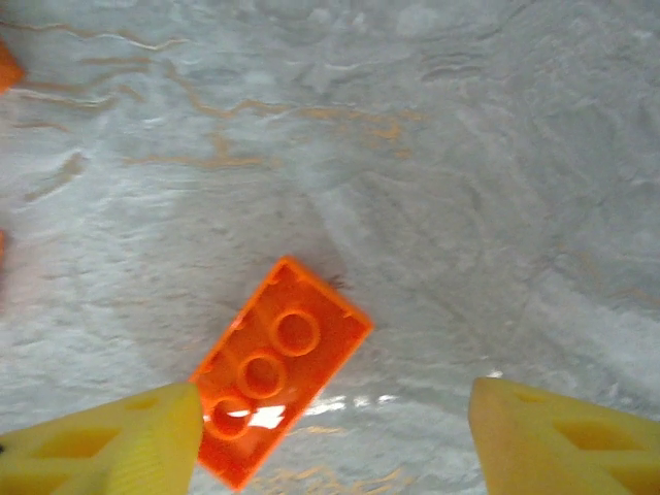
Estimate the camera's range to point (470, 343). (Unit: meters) Point (470, 343) sits about 0.123 m away.
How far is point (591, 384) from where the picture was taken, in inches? Point (591, 384) sits about 4.8 in away.
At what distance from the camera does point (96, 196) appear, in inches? Approximately 4.9 in.
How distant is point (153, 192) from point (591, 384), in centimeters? 14.7 cm or so.
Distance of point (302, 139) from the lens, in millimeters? The depth is 120 mm.
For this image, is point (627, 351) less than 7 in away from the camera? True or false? true
